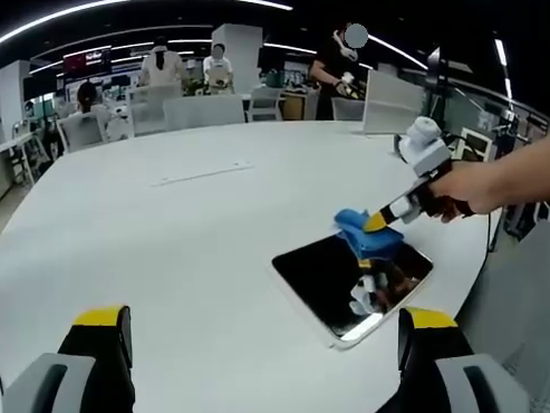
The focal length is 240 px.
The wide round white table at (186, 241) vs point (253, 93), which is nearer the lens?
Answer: the wide round white table at (186, 241)
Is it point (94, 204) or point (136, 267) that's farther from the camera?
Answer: point (94, 204)
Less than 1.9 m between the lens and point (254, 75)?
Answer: nope
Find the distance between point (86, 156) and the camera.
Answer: 0.825 m
